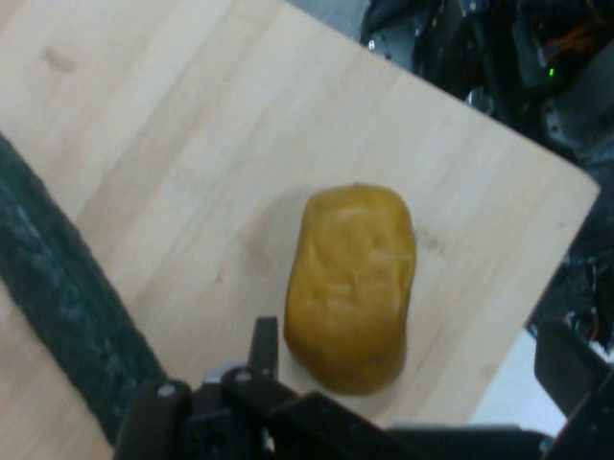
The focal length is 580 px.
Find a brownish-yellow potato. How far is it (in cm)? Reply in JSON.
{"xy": [353, 286], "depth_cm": 23.9}
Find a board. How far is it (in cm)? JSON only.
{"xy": [193, 145], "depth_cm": 30.0}
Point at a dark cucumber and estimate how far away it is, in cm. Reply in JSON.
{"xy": [67, 317], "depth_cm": 25.1}
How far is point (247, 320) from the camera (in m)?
0.284
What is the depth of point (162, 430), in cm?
10.8
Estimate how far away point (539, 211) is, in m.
0.291
